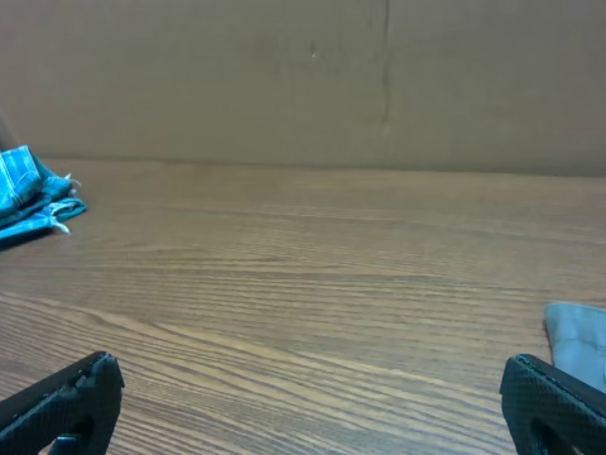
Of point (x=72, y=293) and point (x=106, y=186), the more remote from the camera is point (x=106, y=186).
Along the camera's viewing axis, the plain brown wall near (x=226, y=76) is 62.7 centimeters out.
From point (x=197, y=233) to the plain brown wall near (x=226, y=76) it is 25.9 centimeters.
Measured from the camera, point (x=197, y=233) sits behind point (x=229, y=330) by 16.0 centimeters.
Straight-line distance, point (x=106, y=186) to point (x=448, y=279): 58.0 centimeters.
